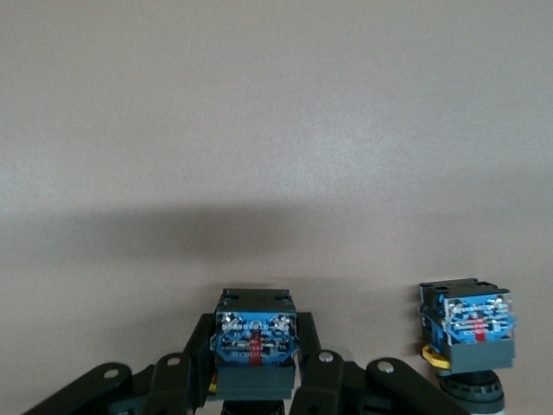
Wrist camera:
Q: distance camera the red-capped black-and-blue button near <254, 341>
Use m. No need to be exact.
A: 0.14 m
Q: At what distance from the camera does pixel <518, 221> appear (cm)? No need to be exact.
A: 19 cm
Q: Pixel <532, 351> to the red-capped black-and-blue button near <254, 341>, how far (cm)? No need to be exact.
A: 17 cm
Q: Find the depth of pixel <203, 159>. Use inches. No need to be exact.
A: 7 in
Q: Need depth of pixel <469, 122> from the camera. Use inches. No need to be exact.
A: 7 in
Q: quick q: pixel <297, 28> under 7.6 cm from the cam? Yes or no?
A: No
